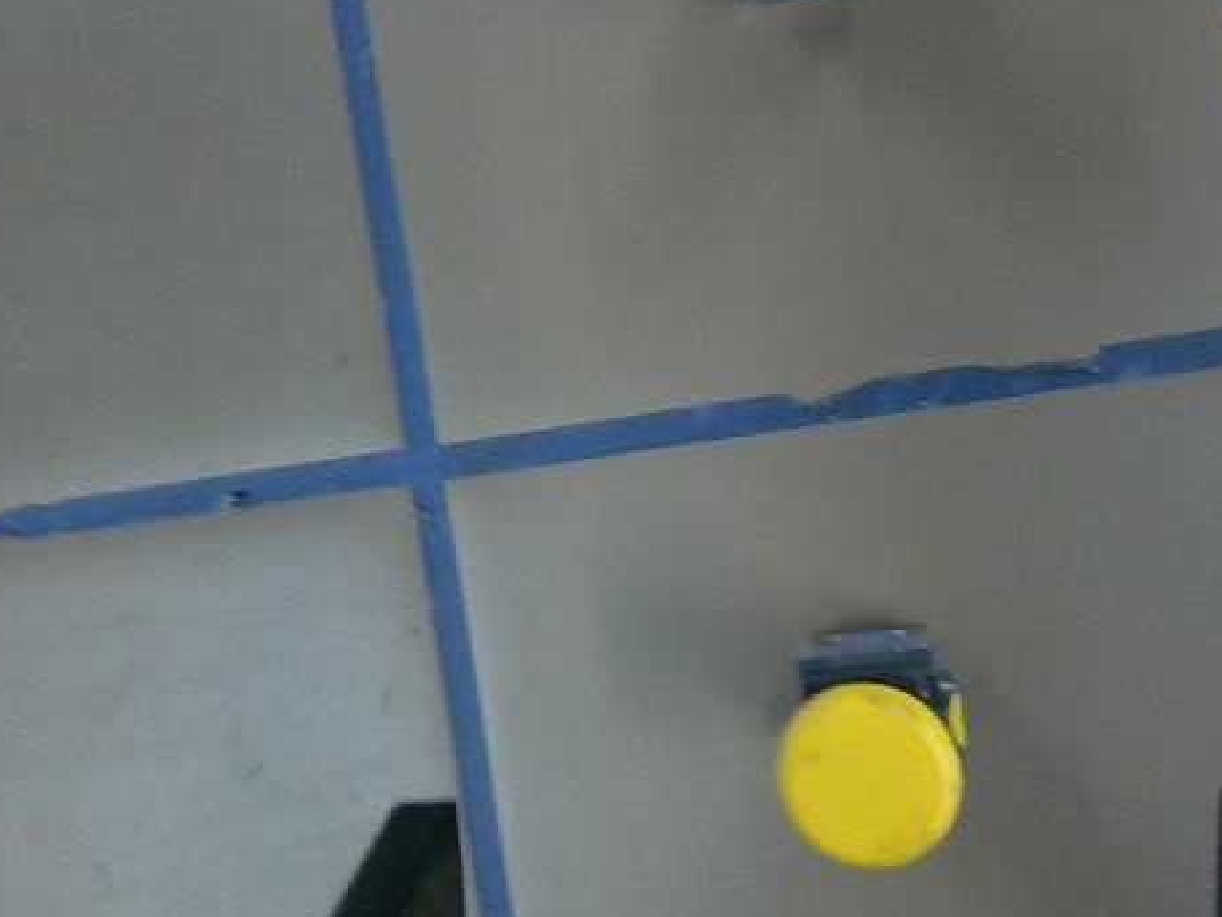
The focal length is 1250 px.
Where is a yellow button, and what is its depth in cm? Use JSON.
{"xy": [869, 768], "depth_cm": 25.4}
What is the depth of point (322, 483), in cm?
35.2
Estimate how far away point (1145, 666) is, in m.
0.320
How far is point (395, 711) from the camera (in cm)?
35.1
